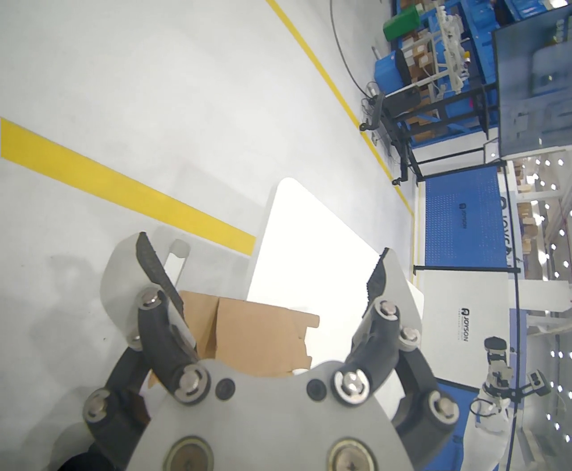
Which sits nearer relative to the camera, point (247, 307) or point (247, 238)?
point (247, 307)

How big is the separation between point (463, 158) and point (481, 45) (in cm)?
178.6

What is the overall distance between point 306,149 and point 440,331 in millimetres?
2954

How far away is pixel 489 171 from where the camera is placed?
2869 mm

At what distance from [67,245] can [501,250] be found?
3.953 meters

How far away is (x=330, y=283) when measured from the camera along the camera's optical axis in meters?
0.361

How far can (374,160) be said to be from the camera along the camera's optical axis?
2236 millimetres

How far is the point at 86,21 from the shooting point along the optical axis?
1.942 ft

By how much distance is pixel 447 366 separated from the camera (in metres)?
2.490

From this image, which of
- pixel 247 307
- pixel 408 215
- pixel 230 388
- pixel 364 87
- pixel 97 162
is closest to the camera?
pixel 230 388

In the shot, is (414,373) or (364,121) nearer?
(414,373)

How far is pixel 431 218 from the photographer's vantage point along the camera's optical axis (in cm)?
323.6

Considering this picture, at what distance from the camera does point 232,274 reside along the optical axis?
0.942m

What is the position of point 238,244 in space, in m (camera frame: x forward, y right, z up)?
(0.981, -0.158, -0.026)

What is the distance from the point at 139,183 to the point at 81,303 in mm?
411

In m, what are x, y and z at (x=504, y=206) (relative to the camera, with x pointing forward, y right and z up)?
(2.611, 3.050, 0.427)

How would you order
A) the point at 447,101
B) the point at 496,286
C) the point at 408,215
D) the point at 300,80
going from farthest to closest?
the point at 408,215
the point at 496,286
the point at 447,101
the point at 300,80

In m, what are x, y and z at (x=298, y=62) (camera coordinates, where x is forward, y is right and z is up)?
(1.378, 0.166, 1.178)

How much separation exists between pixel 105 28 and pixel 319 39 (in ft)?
5.186

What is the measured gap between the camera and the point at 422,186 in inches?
137.82

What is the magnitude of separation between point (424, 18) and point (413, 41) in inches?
20.19

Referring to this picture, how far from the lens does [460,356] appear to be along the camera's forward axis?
2434 mm
